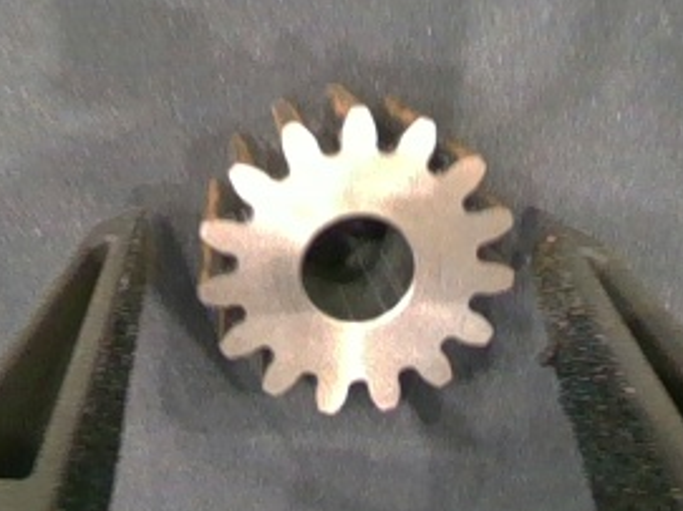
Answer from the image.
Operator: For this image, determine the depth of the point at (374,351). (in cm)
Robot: 11.6 centimetres.
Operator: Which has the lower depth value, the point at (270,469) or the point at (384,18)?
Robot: The point at (384,18).
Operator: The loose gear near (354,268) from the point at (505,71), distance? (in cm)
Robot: 3.8 centimetres.
